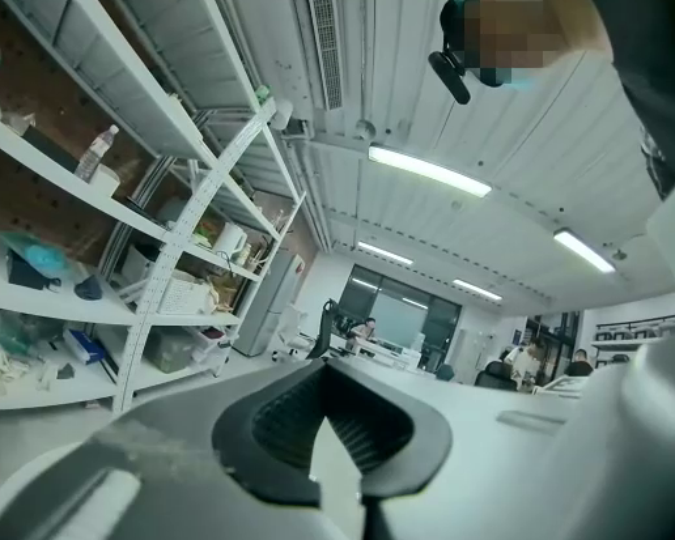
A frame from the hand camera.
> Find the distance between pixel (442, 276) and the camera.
Somewhere near 4712 mm.
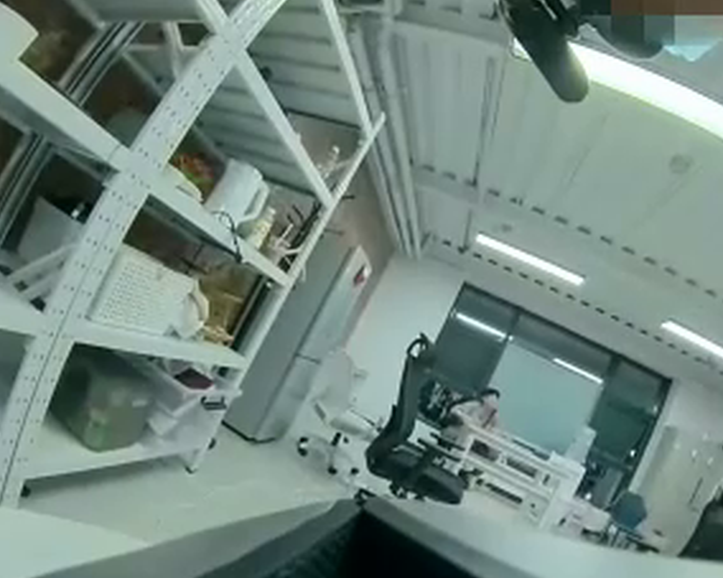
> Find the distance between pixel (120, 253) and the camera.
Somewhere near 863 mm.
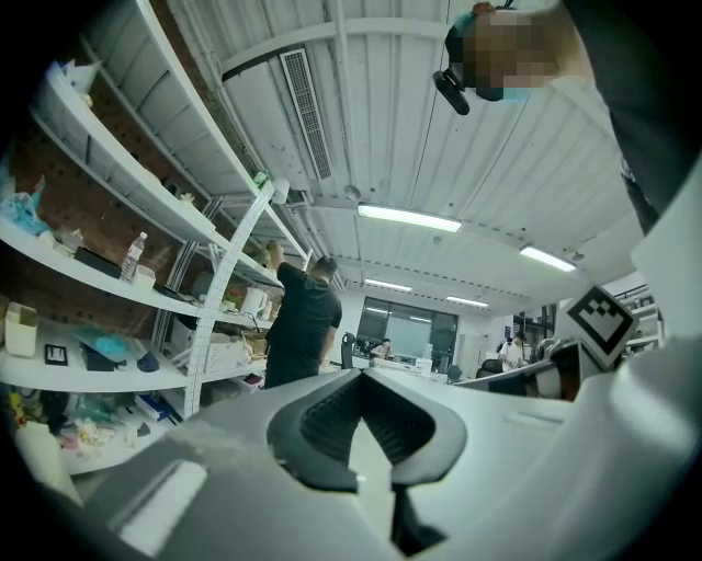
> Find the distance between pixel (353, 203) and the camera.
Somewhere near 2127 mm.
